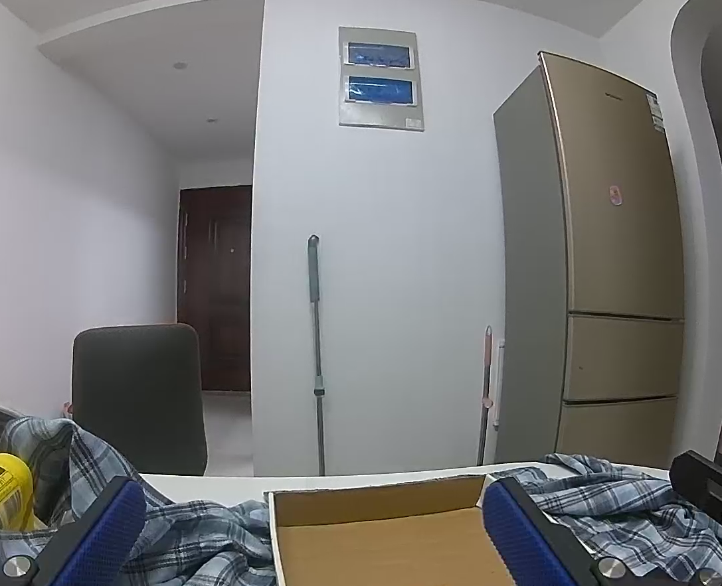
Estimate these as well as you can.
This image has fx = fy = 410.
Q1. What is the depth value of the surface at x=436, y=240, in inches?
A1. It's 59.3 in away.

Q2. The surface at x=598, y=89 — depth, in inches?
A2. 41.3 in.

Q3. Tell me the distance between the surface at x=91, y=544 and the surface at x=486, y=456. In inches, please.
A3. Looks like 64.5 in.

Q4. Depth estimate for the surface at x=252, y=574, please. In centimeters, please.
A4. 26.6 cm, roughly.

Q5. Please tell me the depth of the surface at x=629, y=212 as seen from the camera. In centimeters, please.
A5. Somewhere near 104.1 cm.

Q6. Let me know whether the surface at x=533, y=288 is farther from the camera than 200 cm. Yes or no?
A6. No

